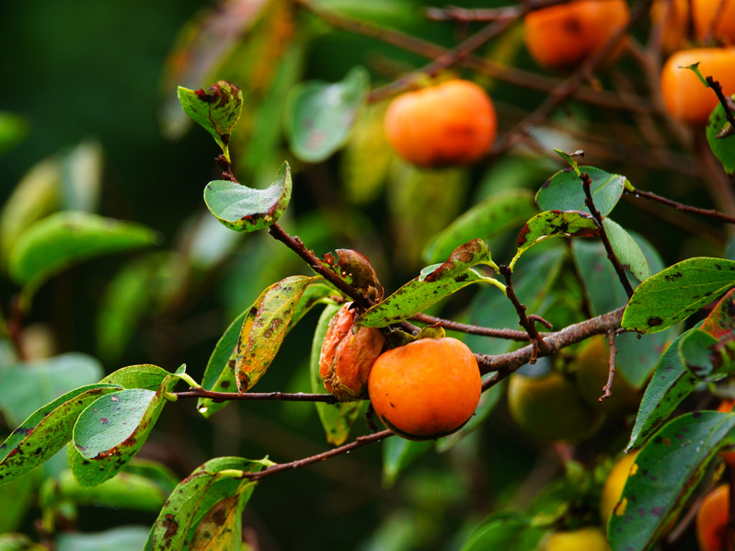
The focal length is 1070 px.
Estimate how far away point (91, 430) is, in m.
0.52
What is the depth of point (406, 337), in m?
0.56
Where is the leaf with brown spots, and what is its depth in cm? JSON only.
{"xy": [186, 521], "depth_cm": 57.5}
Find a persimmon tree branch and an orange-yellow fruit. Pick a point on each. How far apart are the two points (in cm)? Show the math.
Persimmon tree branch: at (605, 235), depth: about 55.4 cm
Orange-yellow fruit: at (425, 387), depth: about 53.3 cm
Offset across the image: about 12.4 cm
Depth offset = 55.4 - 53.3 = 2.1 cm
Straight-line distance = sqrt(offset across the image^2 + depth offset^2) = sqrt(12.4^2 + 2.1^2) = 12.6 cm
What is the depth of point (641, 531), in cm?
57.4
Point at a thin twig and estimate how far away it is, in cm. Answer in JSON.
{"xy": [256, 396], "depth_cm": 53.2}
